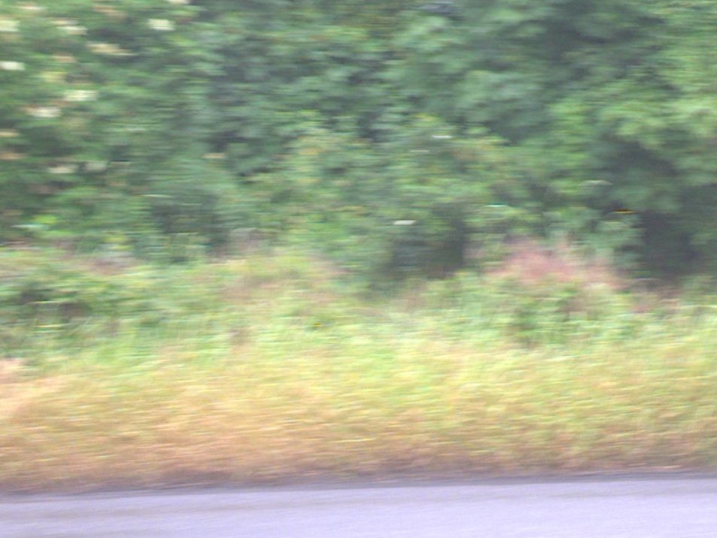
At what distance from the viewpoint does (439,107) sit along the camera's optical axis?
2379 cm

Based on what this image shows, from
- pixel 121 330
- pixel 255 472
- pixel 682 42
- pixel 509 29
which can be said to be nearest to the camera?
pixel 255 472

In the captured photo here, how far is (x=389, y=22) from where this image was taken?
77.9 ft

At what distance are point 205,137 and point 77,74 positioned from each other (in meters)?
3.17

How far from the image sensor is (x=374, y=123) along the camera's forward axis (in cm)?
2302

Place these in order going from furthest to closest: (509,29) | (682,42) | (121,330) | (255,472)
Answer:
(509,29), (682,42), (121,330), (255,472)

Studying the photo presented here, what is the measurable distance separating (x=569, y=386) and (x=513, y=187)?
6848 mm

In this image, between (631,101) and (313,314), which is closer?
(313,314)

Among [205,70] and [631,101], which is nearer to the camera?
[631,101]

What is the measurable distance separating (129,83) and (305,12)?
211 cm

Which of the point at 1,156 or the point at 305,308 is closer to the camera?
the point at 305,308

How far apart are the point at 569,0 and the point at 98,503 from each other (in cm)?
940

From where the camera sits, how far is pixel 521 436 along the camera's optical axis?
43.3 feet

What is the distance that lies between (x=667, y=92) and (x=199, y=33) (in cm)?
415

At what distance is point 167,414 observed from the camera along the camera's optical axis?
12.8 metres

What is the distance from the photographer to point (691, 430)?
1345 cm

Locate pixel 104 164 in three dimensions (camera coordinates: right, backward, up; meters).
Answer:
(-2.10, -21.36, 0.86)

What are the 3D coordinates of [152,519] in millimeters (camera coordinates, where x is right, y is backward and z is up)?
(-954, -11938, -1148)

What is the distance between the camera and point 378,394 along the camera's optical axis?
13118 millimetres

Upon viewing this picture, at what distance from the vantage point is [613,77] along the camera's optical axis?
20626 millimetres

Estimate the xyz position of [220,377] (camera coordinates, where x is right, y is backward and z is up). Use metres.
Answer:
(-0.70, -13.01, -0.54)

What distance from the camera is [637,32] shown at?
20282 millimetres

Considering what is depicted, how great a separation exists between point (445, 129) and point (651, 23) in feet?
6.10
